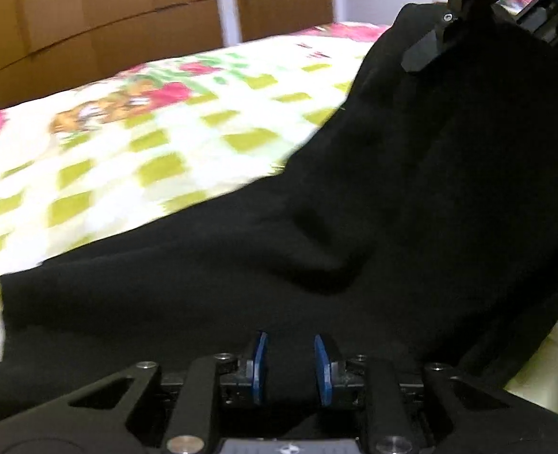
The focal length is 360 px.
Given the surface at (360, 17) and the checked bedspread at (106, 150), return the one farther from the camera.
the surface at (360, 17)

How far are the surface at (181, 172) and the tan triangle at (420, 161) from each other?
not found

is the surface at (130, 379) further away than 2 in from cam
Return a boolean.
true

